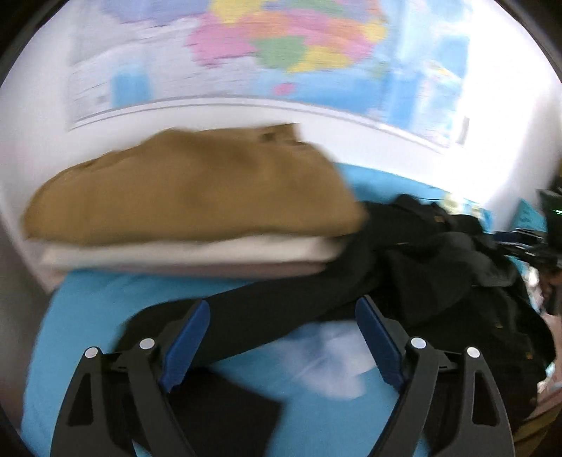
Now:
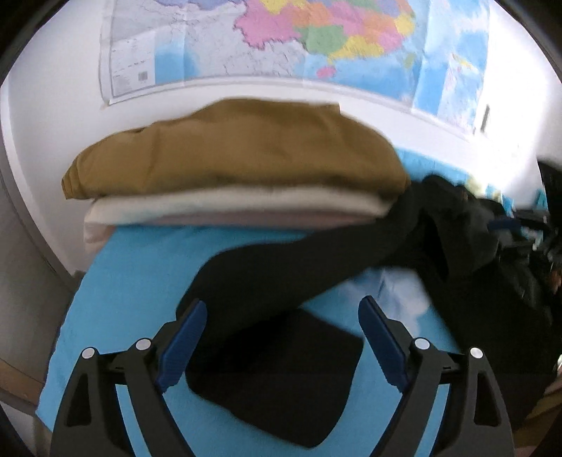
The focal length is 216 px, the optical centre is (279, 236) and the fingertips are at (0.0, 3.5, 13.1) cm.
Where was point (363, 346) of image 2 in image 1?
[284, 412]
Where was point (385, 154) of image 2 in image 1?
[332, 193]
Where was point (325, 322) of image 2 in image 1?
[243, 388]
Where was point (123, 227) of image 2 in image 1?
[73, 271]
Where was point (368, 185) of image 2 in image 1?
[310, 231]
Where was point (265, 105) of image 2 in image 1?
[202, 141]
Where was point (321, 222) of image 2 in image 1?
[258, 273]
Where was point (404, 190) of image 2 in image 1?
[356, 229]
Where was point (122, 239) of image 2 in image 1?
[73, 283]
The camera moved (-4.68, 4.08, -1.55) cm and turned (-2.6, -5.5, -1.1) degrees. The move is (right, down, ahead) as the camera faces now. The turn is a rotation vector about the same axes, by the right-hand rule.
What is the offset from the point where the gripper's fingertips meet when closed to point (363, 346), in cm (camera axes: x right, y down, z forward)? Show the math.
In image 1: (284, 412)
Lens distortion: too large to triangulate
Estimated depth ≈ 14.5 cm
Right of the camera ≈ 6.5 cm
Down from the camera ≈ 8.6 cm
From the fingertips = (right, down, depth) - fingertips = (6.5, 8.6, 14.5) - (0.0, 3.5, 13.1) = (6.5, 5.1, 1.4) cm
Between the fingers? no
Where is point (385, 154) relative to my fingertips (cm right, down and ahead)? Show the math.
In image 1: (332, 193)
Lens distortion: too large to triangulate
Estimated depth ≈ 20.4 cm
Right of the camera ≈ 11.6 cm
Down from the camera ≈ -9.0 cm
From the fingertips = (right, down, depth) - fingertips = (11.6, -9.0, 20.4) - (0.0, 3.5, 13.1) = (11.6, -12.5, 7.3) cm
Between the fingers? no
